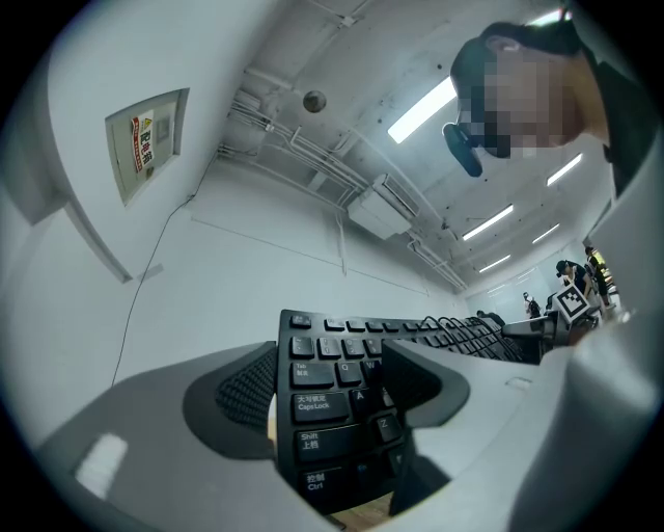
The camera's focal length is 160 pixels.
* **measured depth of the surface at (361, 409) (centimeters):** 6
